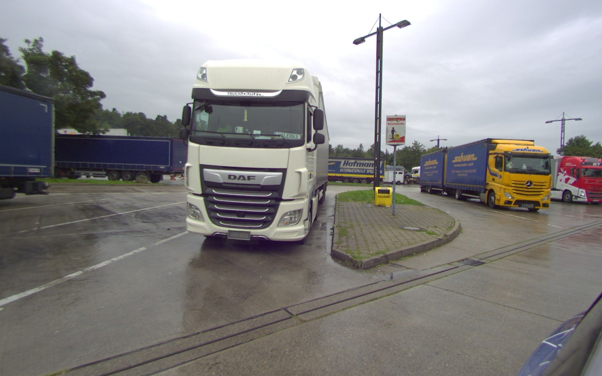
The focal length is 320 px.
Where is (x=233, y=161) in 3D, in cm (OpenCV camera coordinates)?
(-130, -49, 615)

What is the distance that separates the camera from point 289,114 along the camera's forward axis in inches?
315

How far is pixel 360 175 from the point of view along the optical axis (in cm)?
4785

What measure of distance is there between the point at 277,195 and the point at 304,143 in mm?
1086

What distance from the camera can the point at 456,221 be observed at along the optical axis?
34.8 ft

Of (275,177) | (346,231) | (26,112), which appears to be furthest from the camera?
(26,112)

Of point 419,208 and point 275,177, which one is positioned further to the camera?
point 419,208

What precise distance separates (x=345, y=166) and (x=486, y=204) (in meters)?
28.6

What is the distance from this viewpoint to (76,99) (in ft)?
84.3

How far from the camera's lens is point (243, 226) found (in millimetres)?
6206

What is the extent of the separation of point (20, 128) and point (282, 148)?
35.3ft

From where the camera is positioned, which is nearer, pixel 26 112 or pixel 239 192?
pixel 239 192

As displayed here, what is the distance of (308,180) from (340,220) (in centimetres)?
403

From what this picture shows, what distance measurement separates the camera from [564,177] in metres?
28.6

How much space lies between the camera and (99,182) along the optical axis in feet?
74.4

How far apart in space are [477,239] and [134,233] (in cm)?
853

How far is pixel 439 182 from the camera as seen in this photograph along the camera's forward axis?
95.7 feet

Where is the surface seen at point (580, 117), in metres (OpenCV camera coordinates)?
(34.24, -8.36, 39.86)

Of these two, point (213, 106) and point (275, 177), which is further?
point (213, 106)

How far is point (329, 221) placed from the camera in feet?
34.4

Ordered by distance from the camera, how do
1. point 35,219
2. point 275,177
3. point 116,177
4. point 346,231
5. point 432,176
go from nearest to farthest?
1. point 275,177
2. point 346,231
3. point 35,219
4. point 116,177
5. point 432,176

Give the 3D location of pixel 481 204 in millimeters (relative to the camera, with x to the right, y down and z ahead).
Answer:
(11137, 961, 20037)

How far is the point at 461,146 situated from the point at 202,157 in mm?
23131
